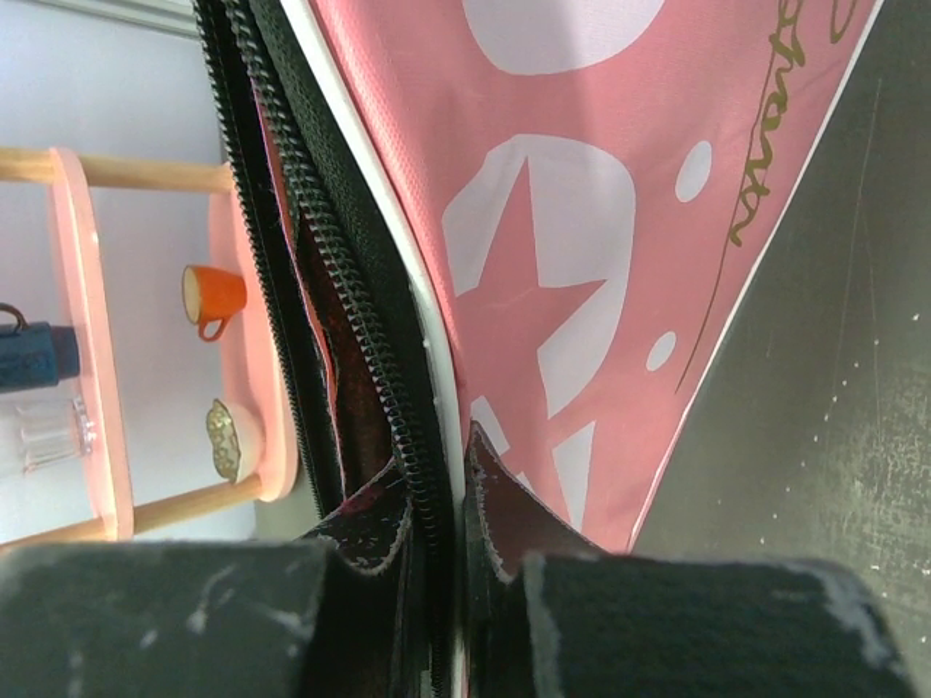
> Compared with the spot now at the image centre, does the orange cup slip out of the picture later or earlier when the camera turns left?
Later.
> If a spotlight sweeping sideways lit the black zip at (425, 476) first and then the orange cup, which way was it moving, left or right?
Left.
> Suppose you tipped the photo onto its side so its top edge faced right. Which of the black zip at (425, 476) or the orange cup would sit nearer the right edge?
The orange cup.
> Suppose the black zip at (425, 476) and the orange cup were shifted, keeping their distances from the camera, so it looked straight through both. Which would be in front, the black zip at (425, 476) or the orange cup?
The black zip.
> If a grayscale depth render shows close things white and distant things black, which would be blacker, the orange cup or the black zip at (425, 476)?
The orange cup.
